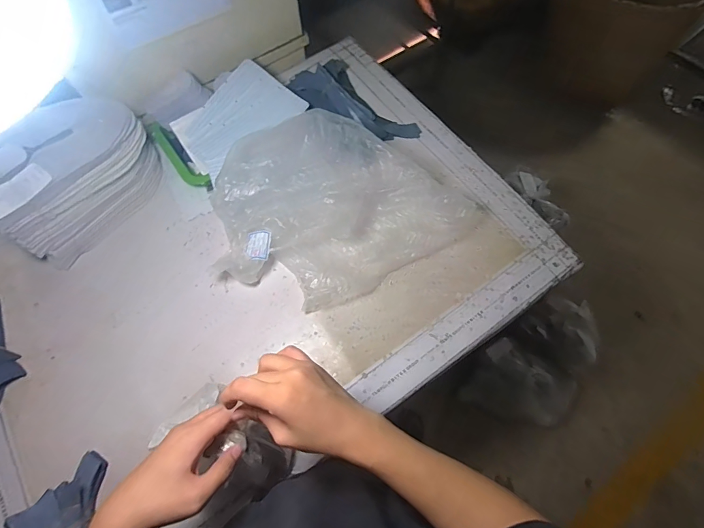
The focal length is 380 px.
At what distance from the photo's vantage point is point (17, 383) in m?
0.62

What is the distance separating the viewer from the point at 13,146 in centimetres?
61.0

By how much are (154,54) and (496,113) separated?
208.9 cm

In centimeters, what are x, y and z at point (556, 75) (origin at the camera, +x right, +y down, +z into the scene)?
(109.4, -100.7, 203.0)

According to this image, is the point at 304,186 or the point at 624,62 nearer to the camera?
the point at 304,186

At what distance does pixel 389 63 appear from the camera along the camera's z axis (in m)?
2.31

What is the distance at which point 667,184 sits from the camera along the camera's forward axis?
1.87m

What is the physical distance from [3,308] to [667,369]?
2077mm

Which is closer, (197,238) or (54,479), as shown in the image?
(54,479)

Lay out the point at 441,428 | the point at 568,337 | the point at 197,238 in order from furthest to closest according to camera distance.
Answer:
the point at 441,428, the point at 568,337, the point at 197,238

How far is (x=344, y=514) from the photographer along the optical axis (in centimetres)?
34.9

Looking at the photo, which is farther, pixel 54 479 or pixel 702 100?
pixel 702 100

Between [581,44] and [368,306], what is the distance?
6.642ft

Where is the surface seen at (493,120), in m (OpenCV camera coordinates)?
(0.865, -0.877, 2.313)

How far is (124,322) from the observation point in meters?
0.66

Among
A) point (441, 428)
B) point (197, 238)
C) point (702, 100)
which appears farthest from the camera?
point (702, 100)

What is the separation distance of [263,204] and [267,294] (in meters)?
0.16

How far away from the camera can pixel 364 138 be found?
668 millimetres

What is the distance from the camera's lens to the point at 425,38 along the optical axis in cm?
222.1

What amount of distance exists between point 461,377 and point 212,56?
1.28 metres

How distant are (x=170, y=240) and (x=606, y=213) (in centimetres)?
201.4

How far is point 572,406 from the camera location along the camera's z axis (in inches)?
55.16

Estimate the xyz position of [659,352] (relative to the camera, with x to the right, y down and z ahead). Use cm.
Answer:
(124.4, 35.9, 153.6)
